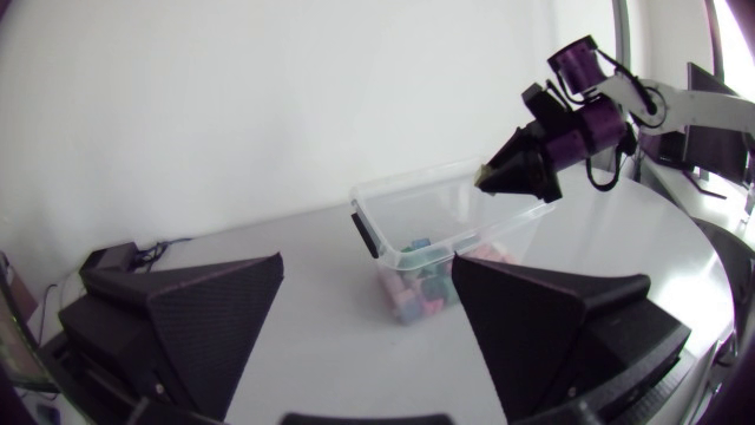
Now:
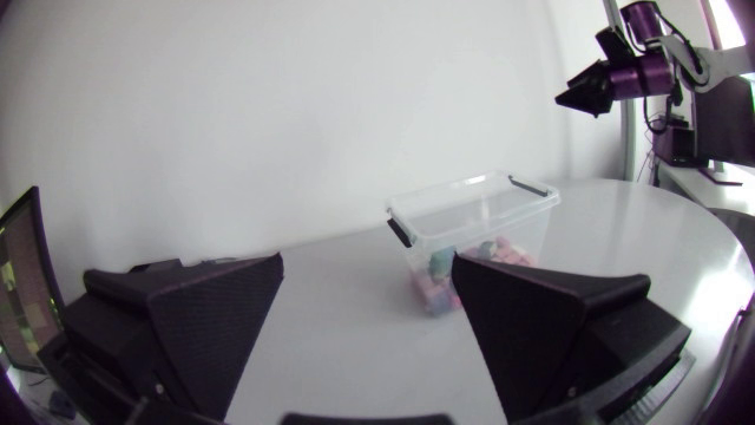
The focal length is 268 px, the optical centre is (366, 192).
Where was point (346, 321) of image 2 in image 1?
[306, 324]
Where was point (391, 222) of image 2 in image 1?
[355, 217]
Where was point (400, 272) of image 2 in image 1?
[366, 268]
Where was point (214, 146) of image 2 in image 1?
[162, 119]
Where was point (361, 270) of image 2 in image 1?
[323, 260]
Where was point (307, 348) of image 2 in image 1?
[266, 356]
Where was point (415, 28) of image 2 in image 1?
out of view
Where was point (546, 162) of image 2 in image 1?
hidden
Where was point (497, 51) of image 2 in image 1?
[487, 19]
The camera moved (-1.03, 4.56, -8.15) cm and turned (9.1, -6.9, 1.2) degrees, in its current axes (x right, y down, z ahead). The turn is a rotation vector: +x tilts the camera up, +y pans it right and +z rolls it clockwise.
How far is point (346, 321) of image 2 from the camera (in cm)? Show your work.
Same point in image 1: (306, 324)
Lens distortion: too large to triangulate
Depth ≈ 44.9 cm
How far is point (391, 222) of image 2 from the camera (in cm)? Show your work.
Same point in image 1: (355, 217)
Lens distortion: small
Corrected for the turn = (355, 217) rotated by (-9.1, 6.9, -1.2) degrees = (389, 261)
Shift in y = 261 - 222 = 39 px
Pixels from centre = 261 - 192 = 69 px
Depth = (focal length · move down - pixels from centre · move ahead) / shift = (268 · 4.56 - 69 · (-8.15)) / 39 = (1222.08 - (-562.35)) / 39 = 1784.43 / 39 = 45.8 cm
